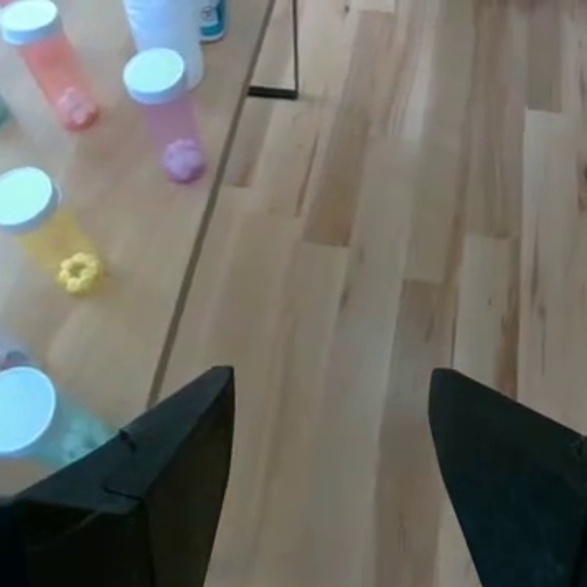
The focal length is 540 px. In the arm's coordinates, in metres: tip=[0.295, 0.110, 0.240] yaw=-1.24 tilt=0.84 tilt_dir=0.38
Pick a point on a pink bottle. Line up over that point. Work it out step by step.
Pink bottle: pixel (159, 86)
Where the gripper would land: (337, 523)
Gap right in the image ≈ -0.068 m
Gap up in the image ≈ 0.147 m
Image right, in the arm's axes = (cos(yaw), sin(yaw)) = (cos(-1.24), sin(-1.24)) = (0.325, -0.946)
Image up, in the arm's axes = (-sin(yaw), cos(yaw)) = (0.946, 0.325)
Move = gap right × image right + gap up × image up = -0.068 × (0.325, -0.946) + 0.147 × (0.946, 0.325) = (0.117, 0.112) m
Target = tip + move = (0.295, 0.110) + (0.117, 0.112) = (0.412, 0.222) m
Length of the move = √(0.117² + 0.112²) = 0.162 m
Lined up before the move (within 0.02 m)? 0.162 ≥ 0.02, so no
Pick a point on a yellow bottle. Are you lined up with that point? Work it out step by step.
Yellow bottle: pixel (23, 201)
Where the gripper would land: (337, 523)
Gap right in the image ≈ -0.112 m
Gap up in the image ≈ 0.090 m
Image right, in the arm's axes = (cos(yaw), sin(yaw)) = (cos(-1.24), sin(-1.24)) = (0.325, -0.946)
Image up, in the arm's axes = (-sin(yaw), cos(yaw)) = (0.946, 0.325)
Move = gap right × image right + gap up × image up = -0.112 × (0.325, -0.946) + 0.090 × (0.946, 0.325) = (0.049, 0.135) m
Target = tip + move = (0.295, 0.110) + (0.049, 0.135) = (0.344, 0.245) m
Length of the move = √(0.049² + 0.135²) = 0.144 m
Lined up (within 0.02 m)? 0.144 ≥ 0.02, so no
